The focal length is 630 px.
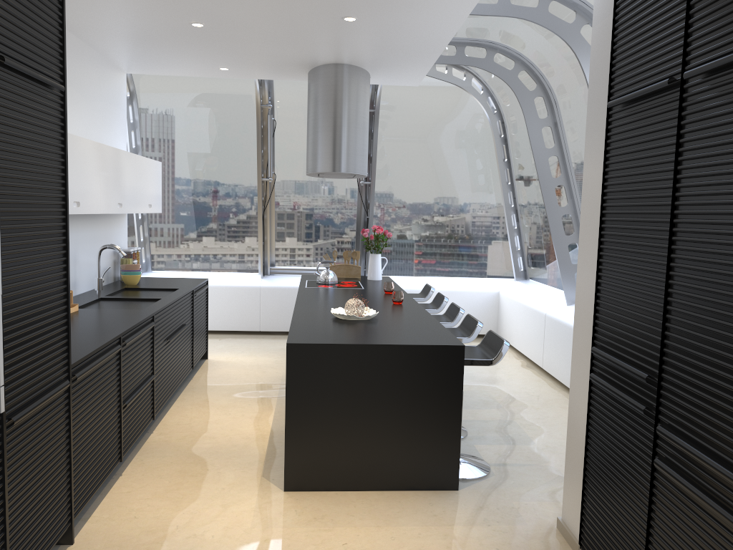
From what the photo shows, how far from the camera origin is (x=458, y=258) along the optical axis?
8.57 m

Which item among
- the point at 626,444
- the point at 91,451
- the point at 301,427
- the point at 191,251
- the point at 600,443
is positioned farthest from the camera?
the point at 191,251

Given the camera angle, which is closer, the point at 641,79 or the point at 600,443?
the point at 641,79

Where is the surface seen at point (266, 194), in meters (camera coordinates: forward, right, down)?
(8.05, -1.27, -1.02)

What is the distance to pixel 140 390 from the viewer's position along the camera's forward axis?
4.05 meters

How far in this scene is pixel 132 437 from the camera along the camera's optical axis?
3.95m

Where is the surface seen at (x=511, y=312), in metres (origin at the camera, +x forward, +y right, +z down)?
(7.64, 1.74, 0.45)

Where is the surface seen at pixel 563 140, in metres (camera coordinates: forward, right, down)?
(6.20, 1.93, -1.32)

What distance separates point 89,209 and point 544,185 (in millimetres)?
4161

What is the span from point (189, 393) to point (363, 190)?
140 inches

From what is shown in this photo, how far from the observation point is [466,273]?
8659 mm

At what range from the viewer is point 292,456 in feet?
11.8

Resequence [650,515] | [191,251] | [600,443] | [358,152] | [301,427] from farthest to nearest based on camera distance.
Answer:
[191,251]
[358,152]
[301,427]
[600,443]
[650,515]

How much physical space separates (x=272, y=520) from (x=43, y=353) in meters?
1.42

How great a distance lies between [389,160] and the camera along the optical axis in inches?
315

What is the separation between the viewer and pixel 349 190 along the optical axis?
812cm

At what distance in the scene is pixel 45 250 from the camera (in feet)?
8.63

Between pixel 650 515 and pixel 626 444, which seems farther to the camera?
pixel 626 444

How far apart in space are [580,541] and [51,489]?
2.40 m

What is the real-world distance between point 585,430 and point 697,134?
1.46 meters

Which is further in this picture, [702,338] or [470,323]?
[470,323]

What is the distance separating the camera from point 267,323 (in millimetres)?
8021

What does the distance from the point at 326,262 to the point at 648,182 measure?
434 centimetres
